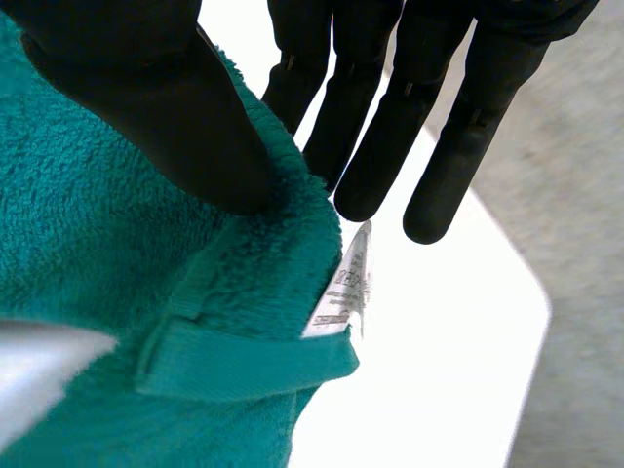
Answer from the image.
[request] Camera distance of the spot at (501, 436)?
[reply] 41.8cm
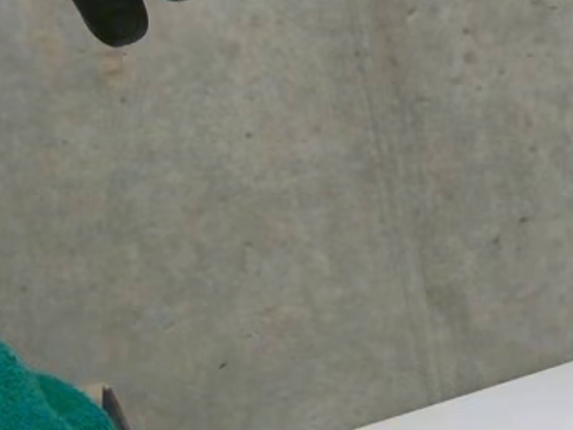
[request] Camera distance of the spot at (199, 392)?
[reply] 69.3cm
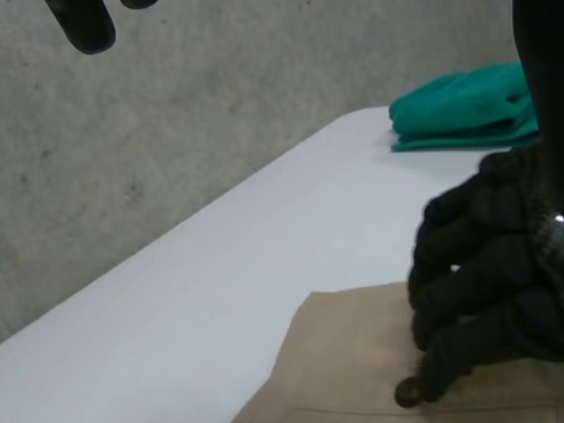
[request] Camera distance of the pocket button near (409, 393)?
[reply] 29.6cm
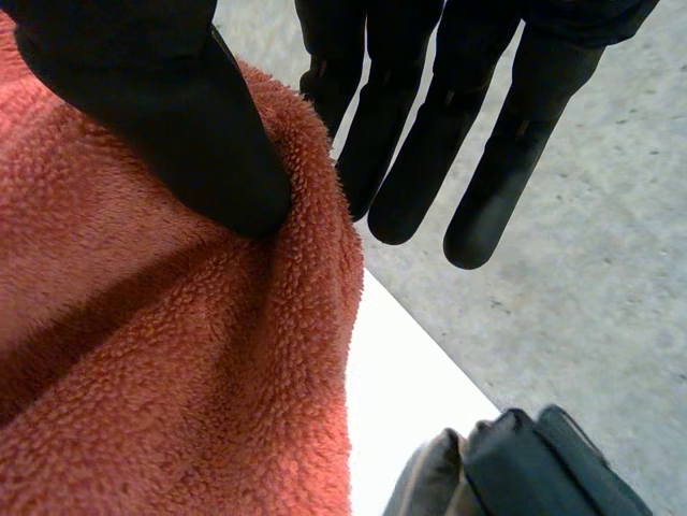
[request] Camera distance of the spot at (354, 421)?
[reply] 38.3cm
